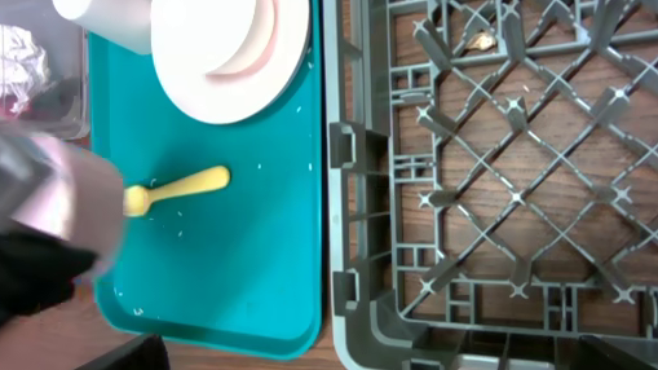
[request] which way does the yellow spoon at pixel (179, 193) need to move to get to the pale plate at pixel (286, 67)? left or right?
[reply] right
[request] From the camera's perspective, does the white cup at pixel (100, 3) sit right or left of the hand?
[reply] left
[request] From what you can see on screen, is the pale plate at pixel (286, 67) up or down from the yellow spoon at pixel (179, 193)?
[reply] up
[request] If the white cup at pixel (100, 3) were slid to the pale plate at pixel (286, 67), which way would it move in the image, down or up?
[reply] down
